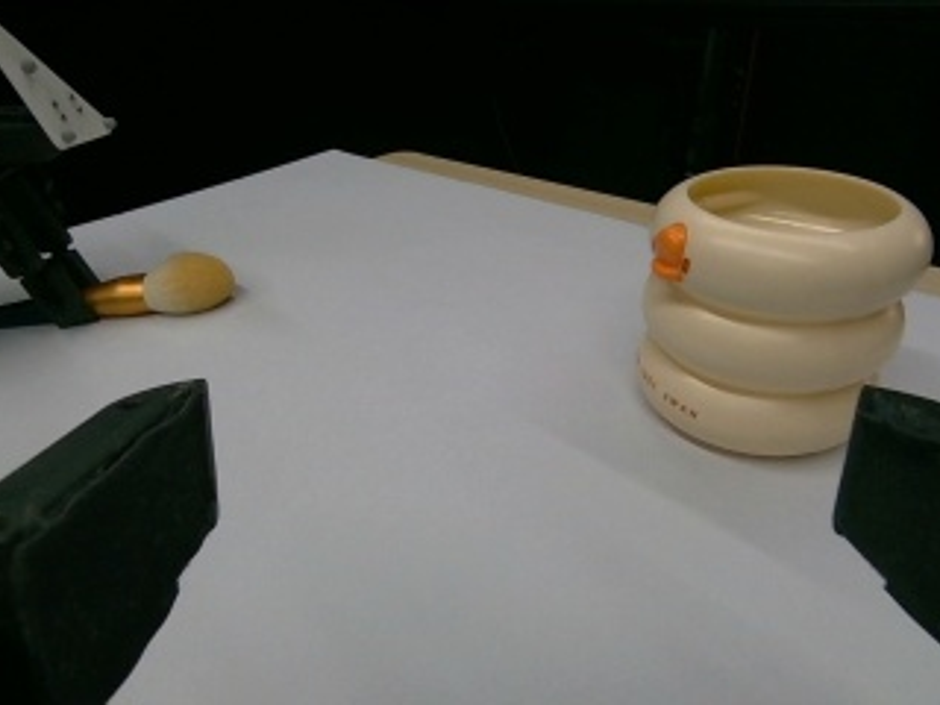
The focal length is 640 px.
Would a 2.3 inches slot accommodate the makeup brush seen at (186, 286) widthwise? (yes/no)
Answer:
Yes
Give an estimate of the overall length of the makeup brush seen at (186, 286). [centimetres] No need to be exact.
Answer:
It's about 9 centimetres long.
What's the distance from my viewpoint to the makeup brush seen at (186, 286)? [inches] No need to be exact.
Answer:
16 inches from the camera.
